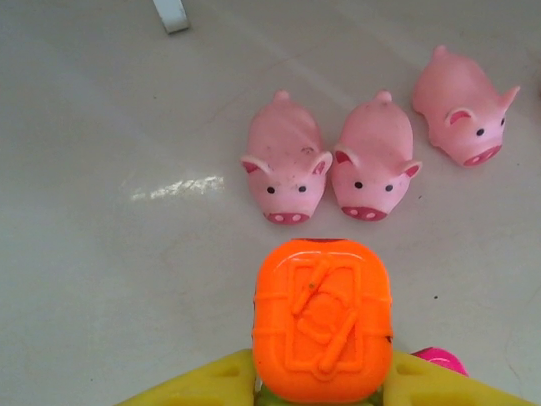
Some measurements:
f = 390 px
Q1. is the orange-topped toy at <323, 333> over 0.01 m wide
A) Yes
B) No
A1. A) Yes

Q2. Which lies at the greater depth: the pink toy at <456, 98> or the orange-topped toy at <323, 333>?
A) the orange-topped toy
B) the pink toy
A2. B) the pink toy

Q3. How far off is the pink toy at <456, 98> from the orange-topped toy at <323, 333>?
A) 0.276 m
B) 0.413 m
C) 0.124 m
D) 0.185 m
A3. C) 0.124 m

